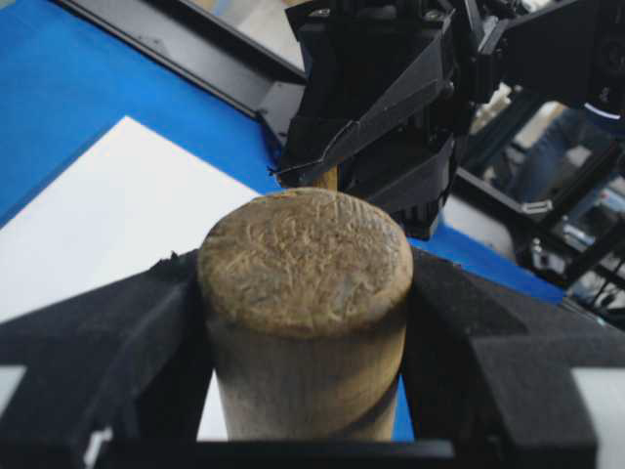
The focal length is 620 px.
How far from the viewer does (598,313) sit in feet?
2.51

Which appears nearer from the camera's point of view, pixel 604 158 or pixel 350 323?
pixel 350 323

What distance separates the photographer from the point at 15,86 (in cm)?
51.4

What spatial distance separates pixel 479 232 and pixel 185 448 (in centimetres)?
72.0

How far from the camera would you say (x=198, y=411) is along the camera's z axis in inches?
5.34

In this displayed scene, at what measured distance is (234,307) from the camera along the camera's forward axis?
114mm

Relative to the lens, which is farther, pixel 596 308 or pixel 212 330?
pixel 596 308

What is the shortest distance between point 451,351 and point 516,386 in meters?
0.02

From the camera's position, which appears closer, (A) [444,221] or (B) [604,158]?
(A) [444,221]

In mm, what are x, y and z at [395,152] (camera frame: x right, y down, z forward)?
(40, -33, 266)

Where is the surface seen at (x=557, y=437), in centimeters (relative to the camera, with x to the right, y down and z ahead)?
(3.3, 2.7, 8.0)

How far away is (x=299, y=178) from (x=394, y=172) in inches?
2.51

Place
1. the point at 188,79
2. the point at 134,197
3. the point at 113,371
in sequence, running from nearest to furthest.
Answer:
1. the point at 113,371
2. the point at 134,197
3. the point at 188,79

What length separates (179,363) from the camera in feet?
0.43

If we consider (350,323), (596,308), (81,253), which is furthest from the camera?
(596,308)

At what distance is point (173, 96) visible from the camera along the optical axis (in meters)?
0.62

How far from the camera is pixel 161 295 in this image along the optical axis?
0.373ft

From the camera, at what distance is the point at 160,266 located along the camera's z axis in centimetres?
13.4

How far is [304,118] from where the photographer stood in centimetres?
22.4

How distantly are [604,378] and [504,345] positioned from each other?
1.4cm

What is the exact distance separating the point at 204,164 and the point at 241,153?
5.9cm

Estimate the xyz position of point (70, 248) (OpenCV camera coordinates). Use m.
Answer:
(-0.157, 0.012, 0.422)

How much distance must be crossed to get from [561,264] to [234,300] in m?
0.77
